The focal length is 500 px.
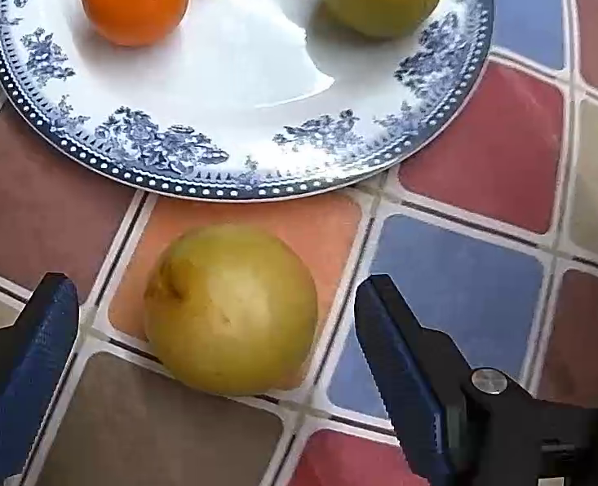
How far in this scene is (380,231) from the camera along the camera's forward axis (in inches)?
6.70

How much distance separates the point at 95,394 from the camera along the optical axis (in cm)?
14.9

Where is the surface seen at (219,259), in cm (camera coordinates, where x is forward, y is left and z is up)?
(11.9, 1.9, -0.4)

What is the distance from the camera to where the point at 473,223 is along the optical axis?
175 mm

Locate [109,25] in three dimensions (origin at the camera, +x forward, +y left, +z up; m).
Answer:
(0.151, 0.064, 0.074)

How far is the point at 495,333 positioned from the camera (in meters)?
0.17

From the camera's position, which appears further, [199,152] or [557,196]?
[557,196]

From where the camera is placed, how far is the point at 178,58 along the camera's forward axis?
17.1cm

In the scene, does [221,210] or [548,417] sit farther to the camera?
[221,210]

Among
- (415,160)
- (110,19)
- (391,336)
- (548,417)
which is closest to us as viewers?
(548,417)

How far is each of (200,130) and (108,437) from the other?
0.351 feet

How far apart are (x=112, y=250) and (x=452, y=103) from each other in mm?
128

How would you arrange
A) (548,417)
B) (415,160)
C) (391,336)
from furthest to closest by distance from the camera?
(415,160)
(391,336)
(548,417)

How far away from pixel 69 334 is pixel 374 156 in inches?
4.20

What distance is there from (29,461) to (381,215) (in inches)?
5.78

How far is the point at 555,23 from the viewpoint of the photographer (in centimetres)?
20.0

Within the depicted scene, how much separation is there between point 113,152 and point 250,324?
77 mm

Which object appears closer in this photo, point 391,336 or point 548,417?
point 548,417

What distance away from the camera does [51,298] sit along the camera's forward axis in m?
0.10

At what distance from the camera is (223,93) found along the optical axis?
169mm

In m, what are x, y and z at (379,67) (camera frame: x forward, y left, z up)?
(0.176, -0.031, 0.064)

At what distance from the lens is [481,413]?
8.1 cm

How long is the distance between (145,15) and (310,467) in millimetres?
160
